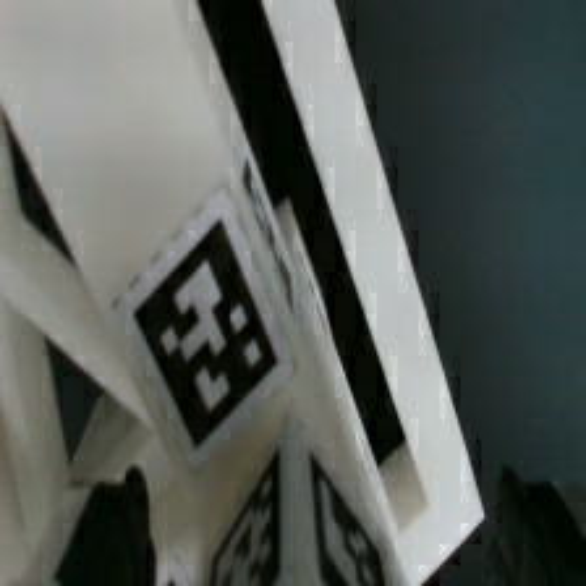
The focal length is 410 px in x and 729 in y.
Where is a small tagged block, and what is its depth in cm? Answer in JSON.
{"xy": [200, 320], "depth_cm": 8.4}
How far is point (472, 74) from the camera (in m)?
0.173
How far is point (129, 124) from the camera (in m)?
0.078
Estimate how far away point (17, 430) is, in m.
0.091
